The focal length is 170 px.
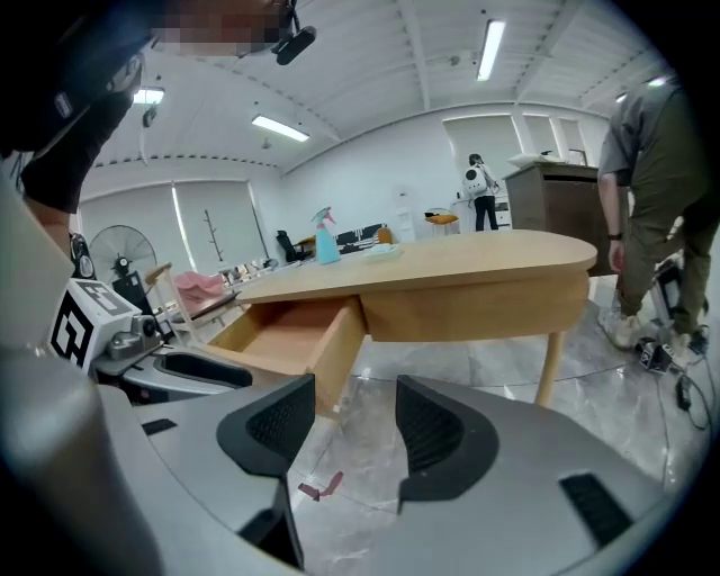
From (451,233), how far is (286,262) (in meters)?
3.72

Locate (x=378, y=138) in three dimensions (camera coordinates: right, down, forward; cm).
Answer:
(45.1, -318.5, 279.2)

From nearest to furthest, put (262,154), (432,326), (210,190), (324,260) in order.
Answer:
(432,326) < (324,260) < (210,190) < (262,154)

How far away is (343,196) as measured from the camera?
352.9cm

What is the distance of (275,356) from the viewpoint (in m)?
0.33

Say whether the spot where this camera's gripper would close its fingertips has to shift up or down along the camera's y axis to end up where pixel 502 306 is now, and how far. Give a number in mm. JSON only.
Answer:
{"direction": "up", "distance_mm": 32}

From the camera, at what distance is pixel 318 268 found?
0.56 m

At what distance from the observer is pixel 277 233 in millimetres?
3674

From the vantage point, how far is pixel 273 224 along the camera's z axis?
366.9 cm

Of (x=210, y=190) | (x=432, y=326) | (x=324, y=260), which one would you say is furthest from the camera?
(x=210, y=190)

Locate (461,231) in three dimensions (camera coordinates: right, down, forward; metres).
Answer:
(1.825, -1.065, 2.579)

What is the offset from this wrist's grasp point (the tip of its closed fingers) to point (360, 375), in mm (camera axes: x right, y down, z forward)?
(22, 285, 545)

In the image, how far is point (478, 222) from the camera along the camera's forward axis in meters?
2.24

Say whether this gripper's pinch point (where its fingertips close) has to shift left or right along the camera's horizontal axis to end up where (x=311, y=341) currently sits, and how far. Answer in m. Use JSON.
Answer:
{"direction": "left", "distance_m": 0.090}

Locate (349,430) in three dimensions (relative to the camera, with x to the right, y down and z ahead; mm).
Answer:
(-23, 422, 435)

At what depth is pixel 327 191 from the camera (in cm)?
360.5

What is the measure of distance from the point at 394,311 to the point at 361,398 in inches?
17.07

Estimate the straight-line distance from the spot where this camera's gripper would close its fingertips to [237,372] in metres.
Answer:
0.13

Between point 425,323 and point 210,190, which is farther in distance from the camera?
point 210,190

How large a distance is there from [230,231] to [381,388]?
389.0 centimetres

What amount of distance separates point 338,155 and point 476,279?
170.04 inches

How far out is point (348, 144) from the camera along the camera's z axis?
3.02 metres

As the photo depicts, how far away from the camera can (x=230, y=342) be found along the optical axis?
1.216ft

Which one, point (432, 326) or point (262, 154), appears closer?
point (432, 326)

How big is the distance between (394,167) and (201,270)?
13.698ft

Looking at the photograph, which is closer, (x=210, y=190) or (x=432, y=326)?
(x=432, y=326)

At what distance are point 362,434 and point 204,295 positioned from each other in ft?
8.34
